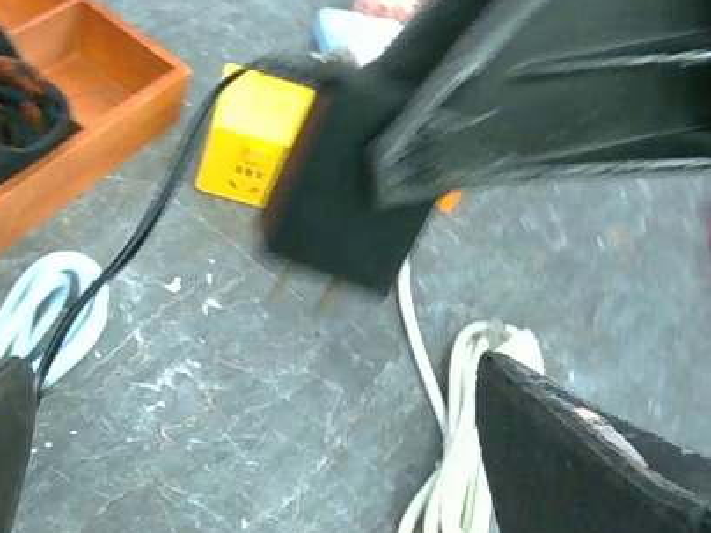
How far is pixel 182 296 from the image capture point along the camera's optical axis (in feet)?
1.41

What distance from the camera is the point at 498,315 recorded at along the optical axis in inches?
20.24

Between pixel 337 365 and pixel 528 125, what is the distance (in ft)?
0.96

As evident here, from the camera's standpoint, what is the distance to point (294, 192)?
17.3cm

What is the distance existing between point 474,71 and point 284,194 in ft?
0.16

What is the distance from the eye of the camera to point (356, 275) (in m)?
0.18

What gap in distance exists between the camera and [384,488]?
41.0 cm

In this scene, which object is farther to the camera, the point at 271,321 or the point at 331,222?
the point at 271,321

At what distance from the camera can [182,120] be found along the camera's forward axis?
512 millimetres

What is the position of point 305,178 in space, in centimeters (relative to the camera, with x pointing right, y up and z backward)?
(-1.2, 2.0, -17.2)

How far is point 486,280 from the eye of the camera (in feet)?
1.74

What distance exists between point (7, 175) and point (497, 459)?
0.32 m

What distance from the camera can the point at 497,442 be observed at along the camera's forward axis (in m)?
0.14

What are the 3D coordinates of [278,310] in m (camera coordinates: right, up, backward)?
(-0.047, -0.026, -0.451)

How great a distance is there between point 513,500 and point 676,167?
0.08 metres

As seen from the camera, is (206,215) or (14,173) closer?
(14,173)

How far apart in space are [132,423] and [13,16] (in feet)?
1.00

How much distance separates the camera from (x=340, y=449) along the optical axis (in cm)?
41.3

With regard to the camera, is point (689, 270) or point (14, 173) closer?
point (14, 173)

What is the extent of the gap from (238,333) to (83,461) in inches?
4.51

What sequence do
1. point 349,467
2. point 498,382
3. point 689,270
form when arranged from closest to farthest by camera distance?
1. point 498,382
2. point 349,467
3. point 689,270

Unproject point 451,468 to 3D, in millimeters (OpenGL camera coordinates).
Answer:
(48, -104, -398)

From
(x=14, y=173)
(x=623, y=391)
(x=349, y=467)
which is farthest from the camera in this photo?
(x=623, y=391)
